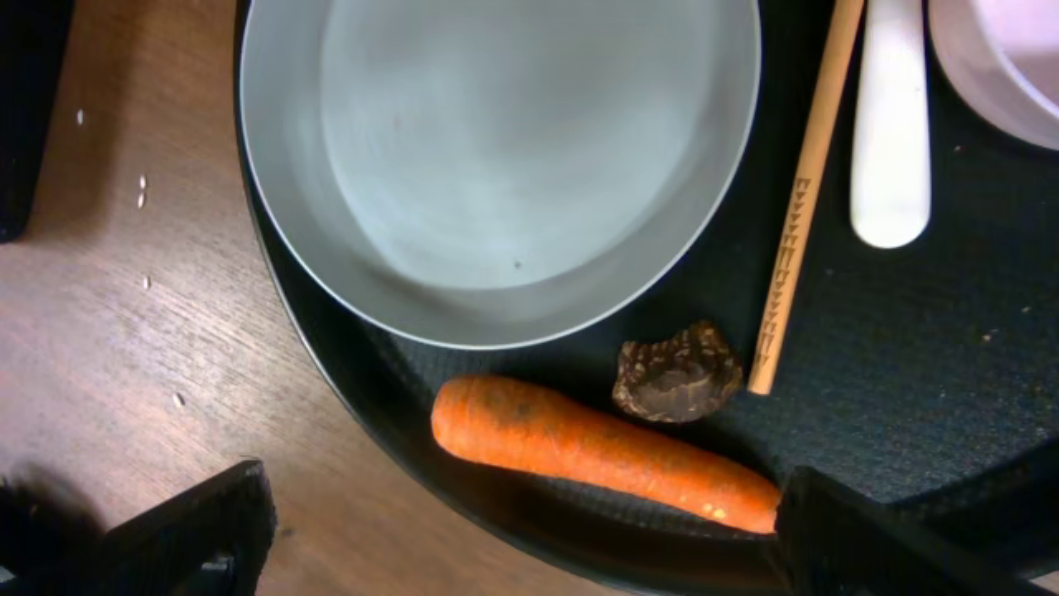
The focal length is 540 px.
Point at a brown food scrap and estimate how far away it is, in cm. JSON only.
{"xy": [679, 373], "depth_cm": 17.5}
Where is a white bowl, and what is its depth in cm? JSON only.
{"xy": [498, 139], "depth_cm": 20.5}
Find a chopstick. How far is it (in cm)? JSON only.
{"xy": [796, 234], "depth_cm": 17.5}
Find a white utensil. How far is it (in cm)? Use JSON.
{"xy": [891, 141], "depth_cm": 16.8}
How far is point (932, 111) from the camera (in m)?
0.171
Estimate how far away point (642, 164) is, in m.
0.193
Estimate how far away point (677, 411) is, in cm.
18.0
